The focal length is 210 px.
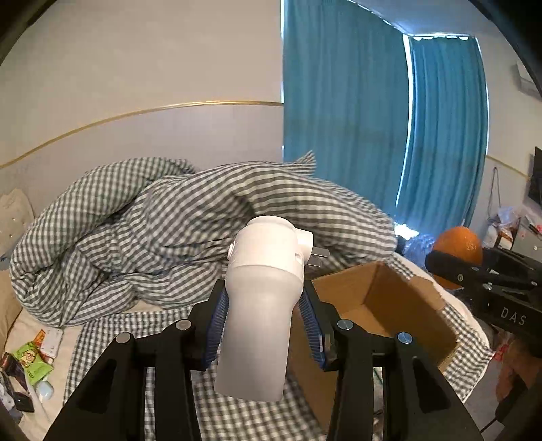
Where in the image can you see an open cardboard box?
[390,305]

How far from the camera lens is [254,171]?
1.407ft

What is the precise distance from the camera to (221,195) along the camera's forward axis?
1.381ft

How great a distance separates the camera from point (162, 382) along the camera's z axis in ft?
0.15

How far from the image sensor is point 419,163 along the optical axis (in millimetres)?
1739

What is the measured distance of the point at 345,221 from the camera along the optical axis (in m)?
0.42

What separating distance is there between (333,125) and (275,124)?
53.5 centimetres

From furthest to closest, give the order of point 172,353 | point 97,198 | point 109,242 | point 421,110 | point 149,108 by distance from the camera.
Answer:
point 421,110
point 149,108
point 109,242
point 97,198
point 172,353

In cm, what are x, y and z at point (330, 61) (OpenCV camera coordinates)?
(52.0, -132.0, 115.0)

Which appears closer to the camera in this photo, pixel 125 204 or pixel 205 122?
pixel 125 204

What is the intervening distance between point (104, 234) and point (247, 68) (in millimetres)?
1215

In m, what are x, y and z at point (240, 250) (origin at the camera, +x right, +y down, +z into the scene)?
(-0.012, 0.009, 0.109)

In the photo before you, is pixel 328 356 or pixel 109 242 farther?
pixel 109 242

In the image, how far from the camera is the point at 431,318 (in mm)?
290

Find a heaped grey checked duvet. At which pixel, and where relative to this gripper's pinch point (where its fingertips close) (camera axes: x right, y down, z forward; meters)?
(169,231), offset (-0.210, -0.038, 0.309)

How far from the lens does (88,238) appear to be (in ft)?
1.32

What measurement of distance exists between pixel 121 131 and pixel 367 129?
1.94m

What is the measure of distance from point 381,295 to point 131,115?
1.44m

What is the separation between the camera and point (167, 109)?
98.4cm
